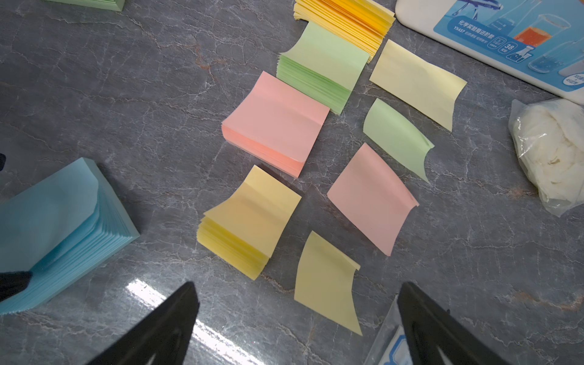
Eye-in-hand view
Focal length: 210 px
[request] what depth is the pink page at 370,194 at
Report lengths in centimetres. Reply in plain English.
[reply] From where the picture was taken, the pink page at 370,194 is about 19.9 centimetres away.
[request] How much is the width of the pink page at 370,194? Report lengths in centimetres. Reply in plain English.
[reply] To fit around the pink page at 370,194, the fingers should spread 7.6 centimetres.
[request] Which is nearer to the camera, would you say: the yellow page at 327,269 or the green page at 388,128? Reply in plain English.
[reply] Of the yellow page at 327,269 and the green page at 388,128, the camera is closer to the yellow page.
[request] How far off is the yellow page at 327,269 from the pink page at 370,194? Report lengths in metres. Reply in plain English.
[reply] In the real scene, the pink page at 370,194 and the yellow page at 327,269 are separated by 0.076 metres, point to point.
